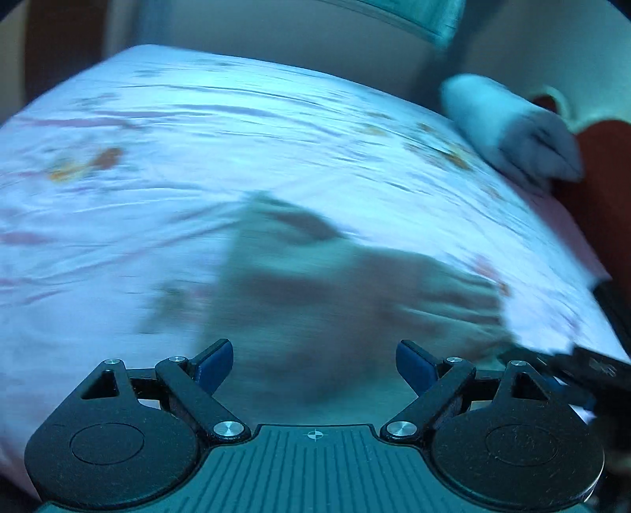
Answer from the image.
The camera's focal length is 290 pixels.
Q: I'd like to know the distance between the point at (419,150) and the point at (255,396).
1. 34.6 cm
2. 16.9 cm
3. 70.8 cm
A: 3.
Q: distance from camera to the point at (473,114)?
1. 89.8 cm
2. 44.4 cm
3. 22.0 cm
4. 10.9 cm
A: 1.
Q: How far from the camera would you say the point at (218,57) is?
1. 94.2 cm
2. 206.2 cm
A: 1.
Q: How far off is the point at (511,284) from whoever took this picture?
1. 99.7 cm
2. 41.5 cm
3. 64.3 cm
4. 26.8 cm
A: 2.
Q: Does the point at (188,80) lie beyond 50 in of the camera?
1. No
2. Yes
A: 1.
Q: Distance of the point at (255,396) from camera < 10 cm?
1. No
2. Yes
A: 1.
